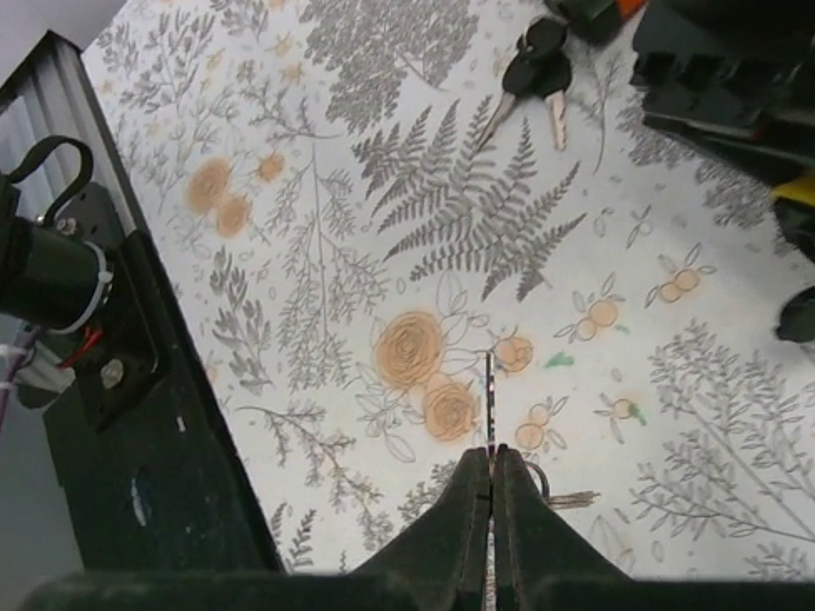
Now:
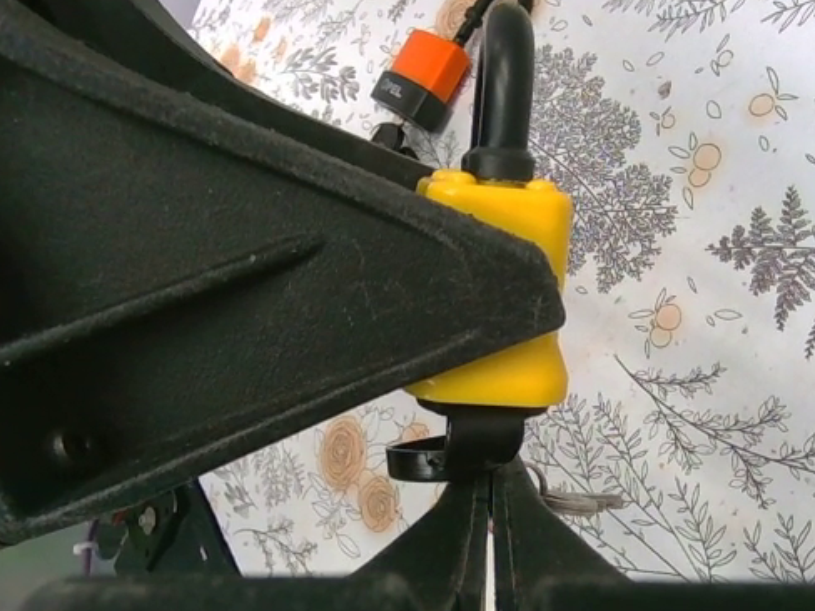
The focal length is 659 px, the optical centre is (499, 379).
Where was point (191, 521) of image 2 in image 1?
[169, 385]
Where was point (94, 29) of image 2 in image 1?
out of view
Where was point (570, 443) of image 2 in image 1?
[710, 393]
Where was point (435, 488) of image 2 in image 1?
[529, 407]
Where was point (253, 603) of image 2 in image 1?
on the gripper
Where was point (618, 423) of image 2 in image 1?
[771, 384]
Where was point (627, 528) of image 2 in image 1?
[762, 486]
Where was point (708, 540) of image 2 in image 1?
out of view
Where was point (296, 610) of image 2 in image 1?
on the gripper
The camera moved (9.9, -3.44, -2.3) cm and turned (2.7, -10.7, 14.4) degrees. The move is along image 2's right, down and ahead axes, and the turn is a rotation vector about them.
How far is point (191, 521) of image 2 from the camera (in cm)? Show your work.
Same point in image 1: (169, 385)
Lens distortion: small
Without the rotation = (169, 385) rotated by (-2.7, 10.7, -14.4) degrees = (324, 476)
Shift in x = 324 − 191 = 133 px
Pixels from centre = 324 − 499 = -175 px
Depth = (focal length × move right − pixels from centre × move ahead) ÷ shift = (659 × 9.9 − (-175) × (-2.3)) ÷ 133 = (6524.1 − 402.5) ÷ 133 = 6121.6 ÷ 133 = 46.0 cm
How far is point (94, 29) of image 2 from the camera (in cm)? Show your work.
Same point in image 1: out of view, so can't triangulate
Depth ≈ 8.9 cm
